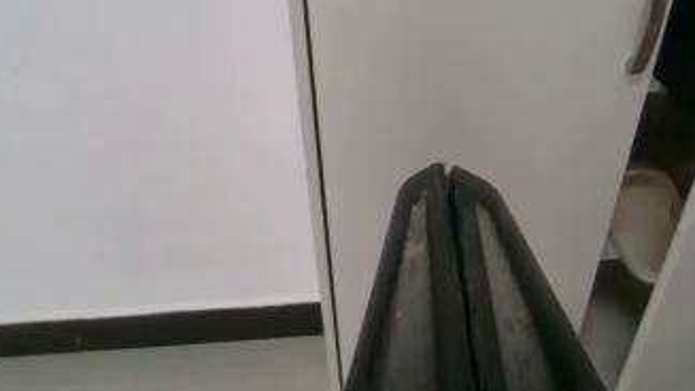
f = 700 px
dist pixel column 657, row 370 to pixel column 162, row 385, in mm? Approximately 778 mm.
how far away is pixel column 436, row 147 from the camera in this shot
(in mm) Pixel column 436, row 147 sits about 591 mm away.
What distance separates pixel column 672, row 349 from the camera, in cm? Estimated at 72.2 cm.
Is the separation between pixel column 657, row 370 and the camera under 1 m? Yes
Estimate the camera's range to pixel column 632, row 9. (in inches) Maybe 20.6 in.
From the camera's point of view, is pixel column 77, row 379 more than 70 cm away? Yes
